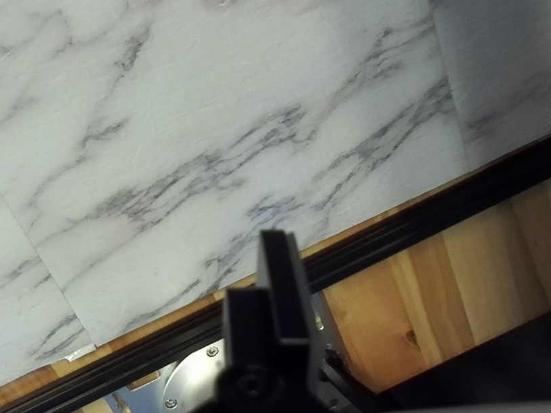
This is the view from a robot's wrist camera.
Guess how far the black rail at pixel (420, 223) is from the lens. Measure in millimeters. No need to be exact. Digits only.
548
Let me check the distance from the spot at (229, 293) to the spot at (19, 39). Measure in millimeters. No need to be exact. Digits only.
338
For this image, determine the depth of the spot at (229, 293). Measure in millimeters. No need to be exact. Digits only.
136
Judging from the image, how far is the spot at (315, 223) from the black rail at pixel (420, 223)? Measure in millimeters. No need to be exact. Digits only.
81
